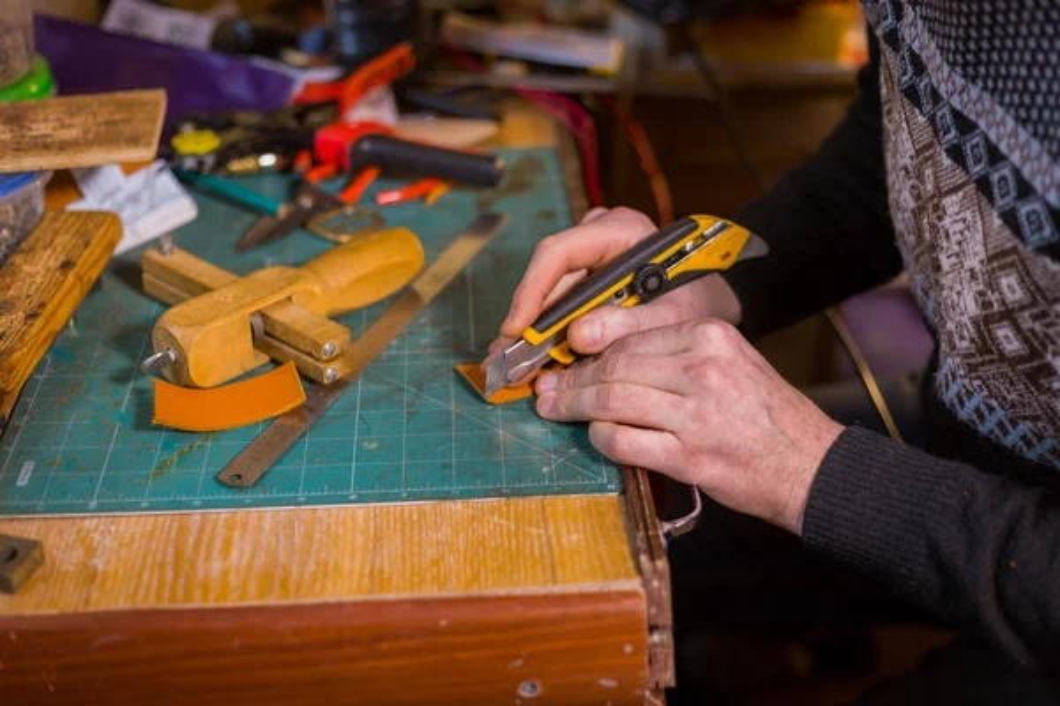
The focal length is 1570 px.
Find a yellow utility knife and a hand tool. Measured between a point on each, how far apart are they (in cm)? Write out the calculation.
Yellow utility knife: pixel (626, 290), depth ≈ 87.4 cm
Hand tool: pixel (363, 355), depth ≈ 91.6 cm
Gap in the image plane ≈ 15.5 cm
Depth gap = 91.6 - 87.4 = 4.2 cm
Distance = √(gap in the image plane² + depth gap²) = √(15.5² + 4.2²) = 16.1 cm
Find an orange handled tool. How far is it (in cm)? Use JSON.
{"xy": [269, 309], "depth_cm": 88.9}
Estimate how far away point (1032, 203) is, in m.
0.772
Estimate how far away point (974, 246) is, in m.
0.821
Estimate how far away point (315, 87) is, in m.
1.193
